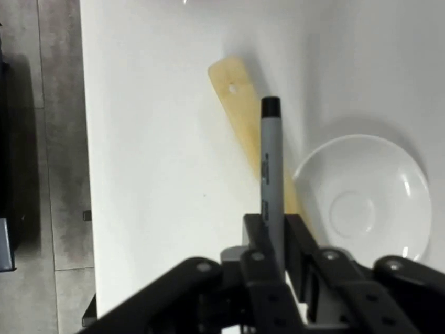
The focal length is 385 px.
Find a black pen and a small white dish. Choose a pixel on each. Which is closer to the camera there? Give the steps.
Black pen: pixel (272, 163), depth ≈ 16.5 cm
Small white dish: pixel (352, 215), depth ≈ 29.6 cm
Comparison: 16.5 < 29.6
Closer: black pen
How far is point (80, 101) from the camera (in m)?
1.048
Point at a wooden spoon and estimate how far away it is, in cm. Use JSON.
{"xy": [234, 99], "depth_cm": 25.4}
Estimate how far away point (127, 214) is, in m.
0.274
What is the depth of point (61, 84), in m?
1.038
